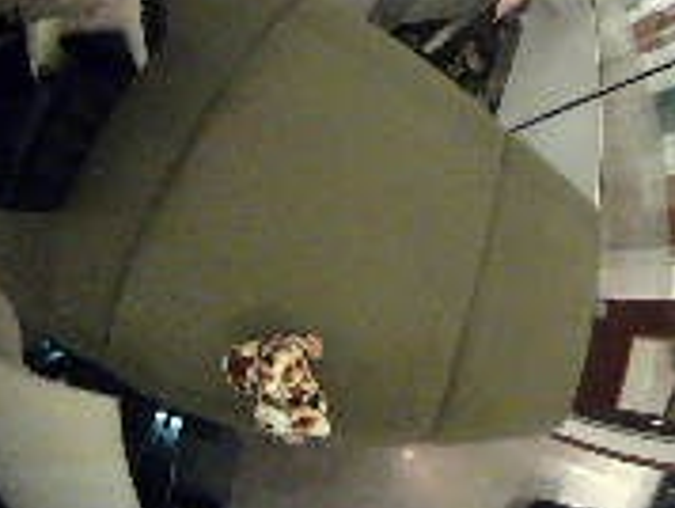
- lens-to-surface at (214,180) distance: 15.5 inches
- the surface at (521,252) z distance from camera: 22.4 inches
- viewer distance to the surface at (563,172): 75.5 inches
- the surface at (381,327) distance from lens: 18.4 inches
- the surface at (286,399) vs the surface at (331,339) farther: The surface at (331,339)
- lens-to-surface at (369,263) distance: 18.2 inches
